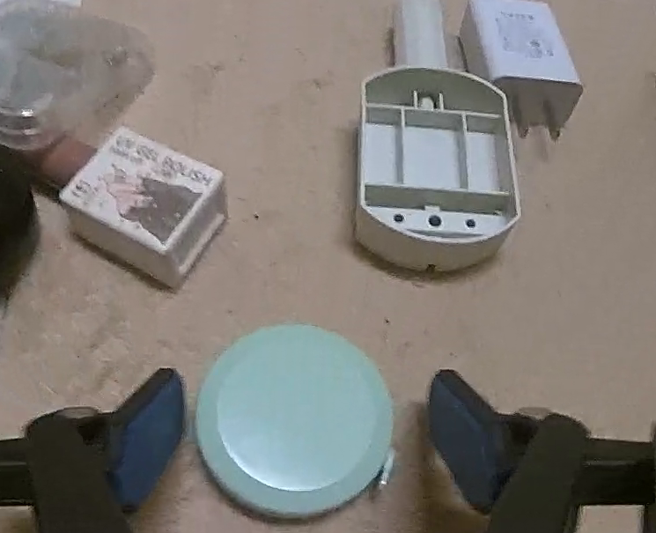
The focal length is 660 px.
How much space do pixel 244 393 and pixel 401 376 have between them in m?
0.05

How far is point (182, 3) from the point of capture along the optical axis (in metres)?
0.25

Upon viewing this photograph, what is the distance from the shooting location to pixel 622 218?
216 millimetres

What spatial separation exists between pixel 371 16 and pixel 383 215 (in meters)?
0.11

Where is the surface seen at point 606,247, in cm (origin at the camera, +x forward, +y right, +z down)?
(20.9, 9.4, -0.5)

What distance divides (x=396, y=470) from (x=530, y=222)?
0.309 feet

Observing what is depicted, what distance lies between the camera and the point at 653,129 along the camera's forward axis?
24.0 cm

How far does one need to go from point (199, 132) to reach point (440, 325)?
102 mm

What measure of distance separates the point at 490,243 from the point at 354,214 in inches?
1.61

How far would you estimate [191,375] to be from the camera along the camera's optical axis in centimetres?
17.6

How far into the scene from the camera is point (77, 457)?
8.7 centimetres

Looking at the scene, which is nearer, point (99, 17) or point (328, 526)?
point (328, 526)

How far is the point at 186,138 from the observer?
21.5 cm

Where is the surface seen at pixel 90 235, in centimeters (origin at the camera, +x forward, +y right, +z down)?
(18.5, -7.0, -0.9)

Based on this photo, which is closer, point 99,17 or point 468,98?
point 468,98

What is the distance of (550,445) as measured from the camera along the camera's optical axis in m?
0.09

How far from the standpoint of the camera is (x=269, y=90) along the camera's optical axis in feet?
0.75

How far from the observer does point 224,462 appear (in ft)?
0.48

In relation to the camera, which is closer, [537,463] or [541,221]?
[537,463]

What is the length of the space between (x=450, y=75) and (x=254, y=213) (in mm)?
78

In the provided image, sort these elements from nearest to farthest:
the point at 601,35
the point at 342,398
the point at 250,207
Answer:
the point at 342,398
the point at 250,207
the point at 601,35

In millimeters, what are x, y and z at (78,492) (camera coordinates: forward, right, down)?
(78, -32, 30)

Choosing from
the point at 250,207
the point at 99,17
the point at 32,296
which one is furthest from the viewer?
the point at 99,17
